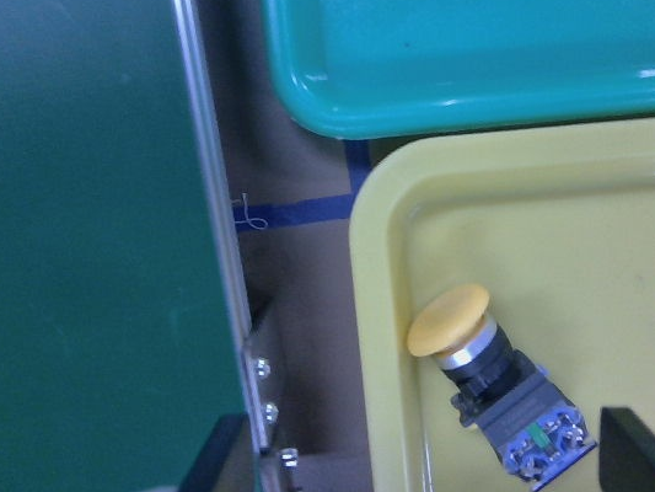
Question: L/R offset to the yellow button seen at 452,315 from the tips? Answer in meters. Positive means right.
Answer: 0.016

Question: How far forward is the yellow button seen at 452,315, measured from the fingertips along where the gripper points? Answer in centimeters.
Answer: 5.8

